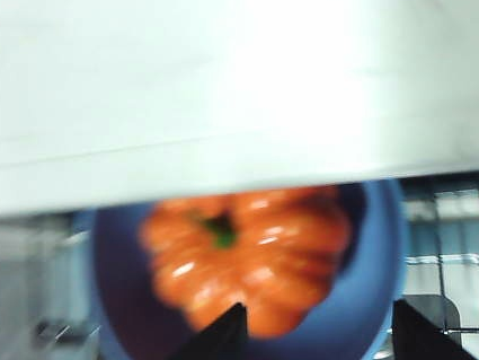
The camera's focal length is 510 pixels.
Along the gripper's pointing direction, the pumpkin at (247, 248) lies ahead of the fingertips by 2 inches.
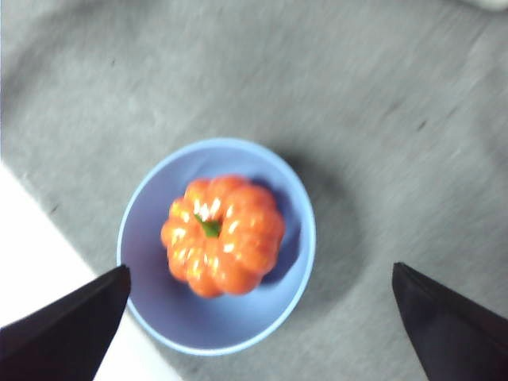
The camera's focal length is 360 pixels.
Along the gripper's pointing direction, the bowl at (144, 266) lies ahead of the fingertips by 4 inches.
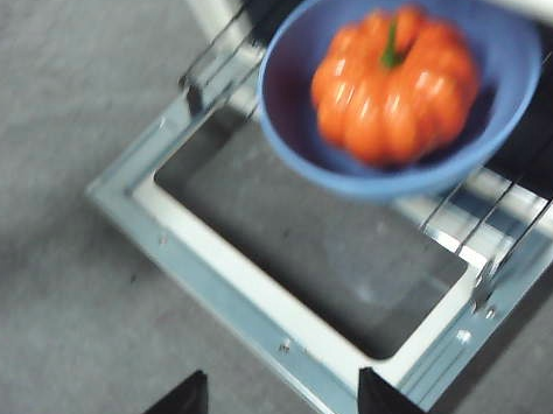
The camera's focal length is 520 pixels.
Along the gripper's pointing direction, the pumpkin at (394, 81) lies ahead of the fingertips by 6 inches.
